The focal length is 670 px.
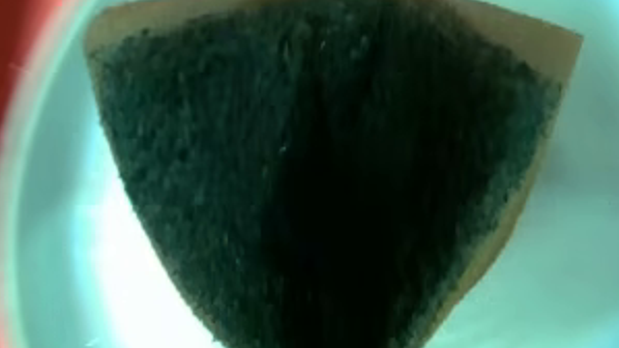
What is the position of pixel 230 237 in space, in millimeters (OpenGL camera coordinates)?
(-8, -7, -72)

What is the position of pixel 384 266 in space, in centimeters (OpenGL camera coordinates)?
(0.8, -0.9, -7.1)

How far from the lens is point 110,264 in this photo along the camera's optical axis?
0.150 meters

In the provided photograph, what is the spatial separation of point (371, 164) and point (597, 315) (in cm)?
13.6

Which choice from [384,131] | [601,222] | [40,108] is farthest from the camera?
[601,222]

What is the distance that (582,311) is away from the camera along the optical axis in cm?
17.9

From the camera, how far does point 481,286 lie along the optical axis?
17.1 cm

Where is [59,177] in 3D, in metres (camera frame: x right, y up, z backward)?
(-0.052, 0.000, -0.142)

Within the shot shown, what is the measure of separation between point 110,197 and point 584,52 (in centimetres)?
11.4

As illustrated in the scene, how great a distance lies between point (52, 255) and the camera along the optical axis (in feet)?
0.484

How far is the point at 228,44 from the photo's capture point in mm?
72

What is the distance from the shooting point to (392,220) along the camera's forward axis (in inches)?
2.79

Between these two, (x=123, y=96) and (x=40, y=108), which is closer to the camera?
(x=123, y=96)

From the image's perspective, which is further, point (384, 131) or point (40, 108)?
point (40, 108)

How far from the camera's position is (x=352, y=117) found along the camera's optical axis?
70mm

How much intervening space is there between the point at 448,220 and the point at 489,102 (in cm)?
1.4

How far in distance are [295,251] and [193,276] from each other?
0.011 m

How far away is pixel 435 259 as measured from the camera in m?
0.071

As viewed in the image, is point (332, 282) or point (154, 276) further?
point (154, 276)

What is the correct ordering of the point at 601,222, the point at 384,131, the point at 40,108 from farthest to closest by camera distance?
1. the point at 601,222
2. the point at 40,108
3. the point at 384,131

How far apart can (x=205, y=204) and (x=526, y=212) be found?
114 millimetres

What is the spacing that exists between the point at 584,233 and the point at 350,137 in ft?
0.403

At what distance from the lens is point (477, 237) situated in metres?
0.072
